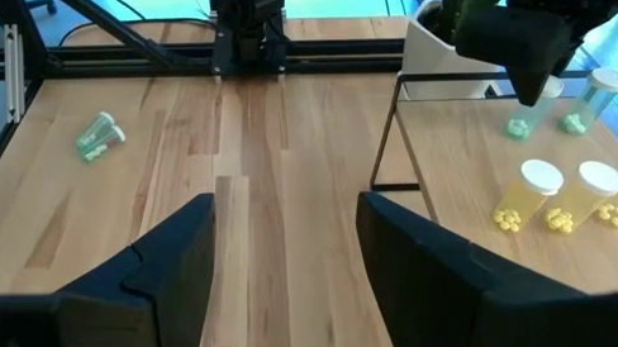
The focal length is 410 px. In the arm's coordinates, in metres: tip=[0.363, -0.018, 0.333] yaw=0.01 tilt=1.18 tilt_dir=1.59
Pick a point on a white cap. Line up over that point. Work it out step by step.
White cap: pixel (542, 177)
Going straight down, the gripper lands: below the picture
Gap right in the picture ≈ 0.185 m
Gap up in the picture ≈ 0.119 m
Picture right, in the arm's axes = (cos(yaw), sin(yaw)) = (cos(0.01), sin(0.01)) = (1.000, 0.010)
Picture up, in the arm's axes = (-sin(yaw), cos(yaw)) = (-0.010, 1.000)
Move = gap right × picture right + gap up × picture up = 0.185 × (1.000, 0.010) + 0.119 × (-0.010, 1.000) = (0.184, 0.121) m
Goal = tip + move = (0.363, -0.018) + (0.184, 0.121) = (0.547, 0.103) m
Distance to move = √(0.184² + 0.121²) = 0.220 m
Lined up before moving (within 0.02 m)? 0.220 ≥ 0.02, so no
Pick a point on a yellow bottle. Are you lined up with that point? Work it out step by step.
Yellow bottle: pixel (595, 184)
Going straight down, the gripper lands: below the picture
Gap right in the picture ≈ 0.219 m
Gap up in the picture ≈ 0.115 m
Picture right, in the arm's axes = (cos(yaw), sin(yaw)) = (cos(0.01), sin(0.01)) = (1.000, 0.010)
Picture up, in the arm's axes = (-sin(yaw), cos(yaw)) = (-0.010, 1.000)
Move = gap right × picture right + gap up × picture up = 0.219 × (1.000, 0.010) + 0.115 × (-0.010, 1.000) = (0.218, 0.117) m
Goal = tip + move = (0.363, -0.018) + (0.218, 0.117) = (0.581, 0.099) m
Distance to move = √(0.218² + 0.117²) = 0.247 m
Lined up (within 0.02 m)? 0.247 ≥ 0.02, so no
